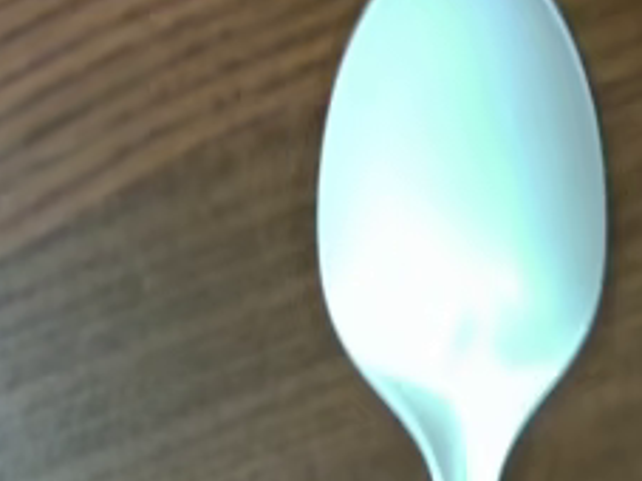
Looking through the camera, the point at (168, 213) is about 5.0 inches away.
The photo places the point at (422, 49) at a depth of 4.5 inches.
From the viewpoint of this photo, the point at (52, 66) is 5.1 inches away.
